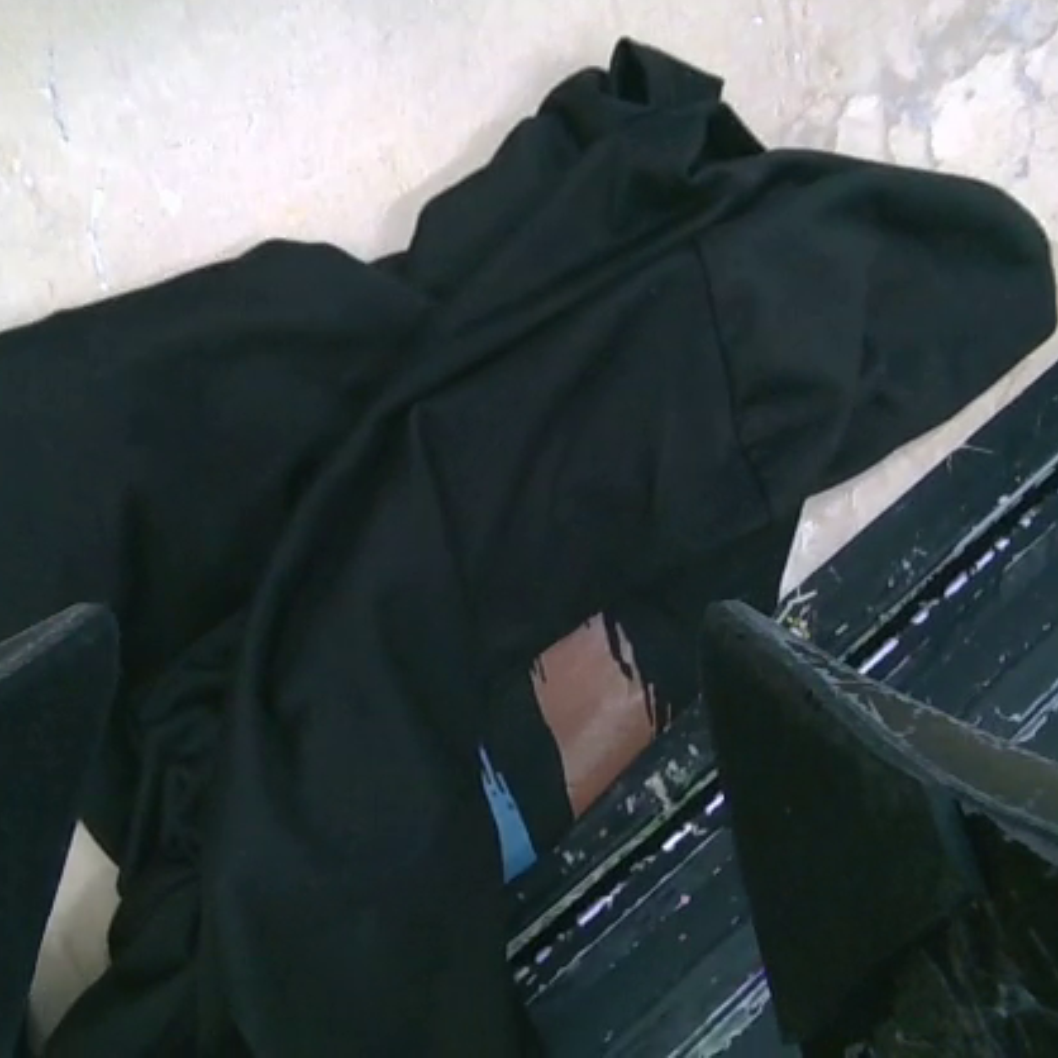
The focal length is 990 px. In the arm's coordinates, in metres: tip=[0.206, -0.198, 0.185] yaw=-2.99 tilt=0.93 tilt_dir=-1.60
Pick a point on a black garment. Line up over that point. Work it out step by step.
Black garment: pixel (342, 487)
Spot straight below the gripper: (319, 586)
Offset right in the picture ≈ 0.007 m
Offset up in the picture ≈ 0.026 m
Picture right, in the arm's axes = (cos(yaw), sin(yaw)) = (cos(-2.99), sin(-2.99)) = (-0.989, -0.151)
Picture up, in the arm's axes = (-sin(yaw), cos(yaw)) = (0.151, -0.989)
Move = offset right × picture right + offset up × picture up = 0.007 × (-0.989, -0.151) + 0.026 × (0.151, -0.989) = (-0.003, -0.027) m
Goal = tip + move = (0.206, -0.198) + (-0.003, -0.027) = (0.203, -0.225) m
Distance to move = √((-0.003)² + (-0.027)²) = 0.027 m
Lined up already (within 0.02 m)? 0.027 ≥ 0.02, so no
